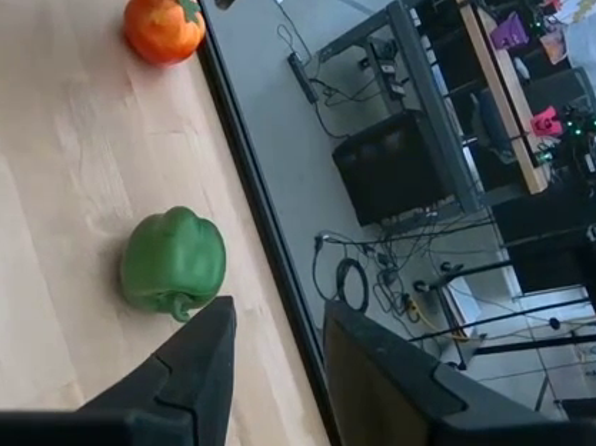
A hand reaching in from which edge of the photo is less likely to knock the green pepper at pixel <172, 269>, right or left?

Right.

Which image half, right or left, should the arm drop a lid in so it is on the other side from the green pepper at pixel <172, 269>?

Right.

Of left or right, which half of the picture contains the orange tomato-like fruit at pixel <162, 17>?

Left.

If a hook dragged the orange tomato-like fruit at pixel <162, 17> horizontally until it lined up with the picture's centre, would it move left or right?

Right.

